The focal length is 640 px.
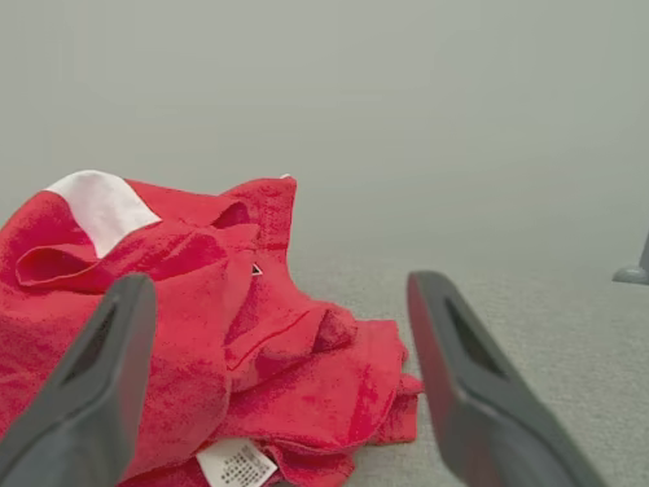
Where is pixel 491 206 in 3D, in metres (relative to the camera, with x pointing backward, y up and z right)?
(-0.804, 0.046, 0.210)

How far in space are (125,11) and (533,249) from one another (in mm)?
591

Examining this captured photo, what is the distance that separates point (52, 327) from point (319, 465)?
0.410 feet

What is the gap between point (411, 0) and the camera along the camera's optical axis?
719mm

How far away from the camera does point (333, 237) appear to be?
85.5cm

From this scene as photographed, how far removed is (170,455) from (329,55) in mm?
607

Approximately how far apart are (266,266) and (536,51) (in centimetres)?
51.5

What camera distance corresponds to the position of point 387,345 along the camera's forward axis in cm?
32.5

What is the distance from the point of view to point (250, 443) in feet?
0.885

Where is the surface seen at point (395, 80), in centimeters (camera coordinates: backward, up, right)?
(-75.9, 19.3, 8.5)

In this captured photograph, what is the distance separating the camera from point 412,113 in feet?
2.531

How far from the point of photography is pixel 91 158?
2.809ft

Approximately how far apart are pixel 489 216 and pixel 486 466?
0.761 meters

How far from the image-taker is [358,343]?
0.320m

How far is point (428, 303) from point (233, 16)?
726 millimetres

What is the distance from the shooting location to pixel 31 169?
88.3cm

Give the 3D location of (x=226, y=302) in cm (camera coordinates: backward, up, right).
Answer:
(-26.2, -2.5, -4.1)

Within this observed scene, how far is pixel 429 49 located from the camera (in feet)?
2.420
